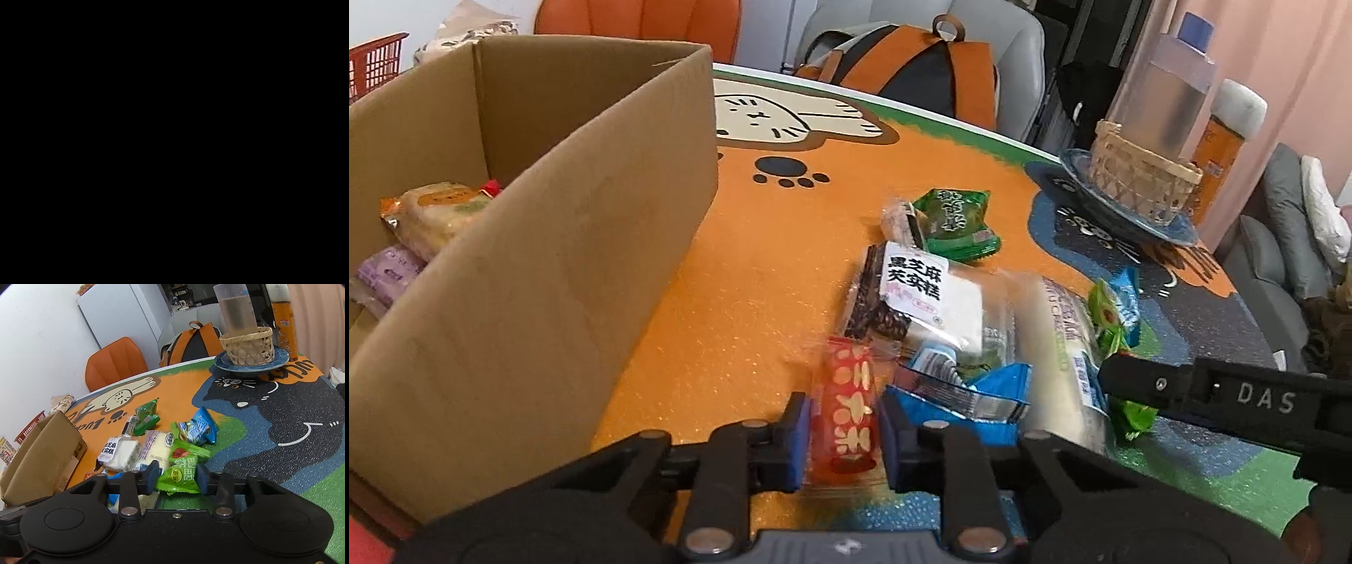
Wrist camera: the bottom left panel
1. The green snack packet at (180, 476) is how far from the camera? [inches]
5.1
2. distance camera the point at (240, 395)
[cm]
25.0
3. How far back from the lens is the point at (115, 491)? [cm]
8.6
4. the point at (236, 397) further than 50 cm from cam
nope
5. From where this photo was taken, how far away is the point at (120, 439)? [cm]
22.8
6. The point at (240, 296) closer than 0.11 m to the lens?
nope
